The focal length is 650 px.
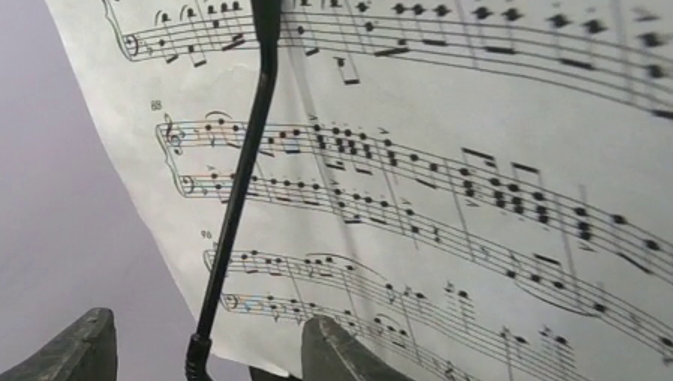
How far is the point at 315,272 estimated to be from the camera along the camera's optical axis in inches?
6.45

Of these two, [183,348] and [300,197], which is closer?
[300,197]

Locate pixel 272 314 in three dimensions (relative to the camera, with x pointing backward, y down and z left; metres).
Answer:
(-0.186, 0.036, 0.019)

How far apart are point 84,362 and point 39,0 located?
22.52 inches

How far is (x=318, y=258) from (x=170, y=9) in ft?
0.22

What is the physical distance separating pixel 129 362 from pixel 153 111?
670mm

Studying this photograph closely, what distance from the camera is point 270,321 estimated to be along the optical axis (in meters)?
0.19

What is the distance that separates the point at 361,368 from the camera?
10.7cm

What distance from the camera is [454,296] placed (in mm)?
129

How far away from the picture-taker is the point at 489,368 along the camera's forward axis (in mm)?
131

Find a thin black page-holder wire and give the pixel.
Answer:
(237, 213)

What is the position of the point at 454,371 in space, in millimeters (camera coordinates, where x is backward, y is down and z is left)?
(-141, 38, -25)

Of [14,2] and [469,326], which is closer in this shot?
[469,326]

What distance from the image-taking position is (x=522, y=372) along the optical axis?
124mm

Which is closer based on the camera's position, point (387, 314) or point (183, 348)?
point (387, 314)

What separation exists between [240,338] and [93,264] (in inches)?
21.63

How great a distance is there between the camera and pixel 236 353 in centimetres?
20.9

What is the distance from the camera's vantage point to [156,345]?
77.3cm
